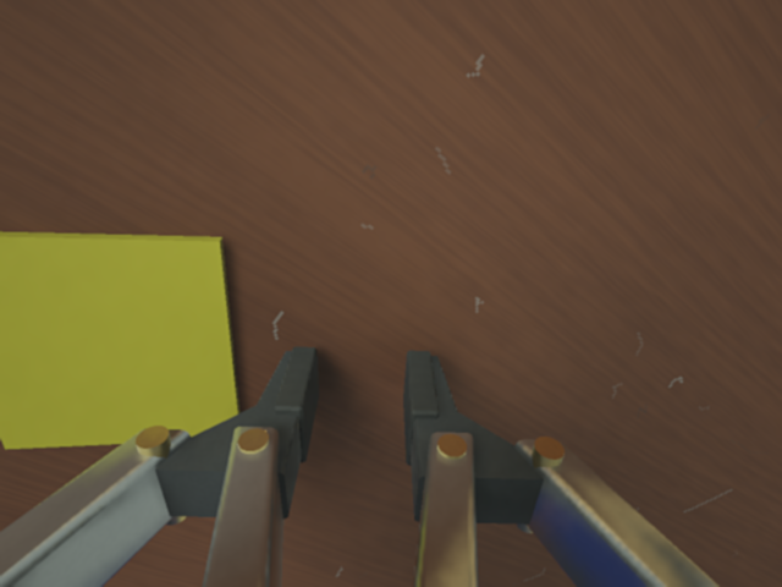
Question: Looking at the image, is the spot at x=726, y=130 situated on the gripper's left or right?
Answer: right

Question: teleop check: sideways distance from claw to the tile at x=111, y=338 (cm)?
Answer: left by 5

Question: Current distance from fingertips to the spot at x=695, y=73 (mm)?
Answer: 85

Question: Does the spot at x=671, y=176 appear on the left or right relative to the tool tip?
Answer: right

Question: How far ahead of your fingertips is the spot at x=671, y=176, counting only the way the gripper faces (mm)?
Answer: 12

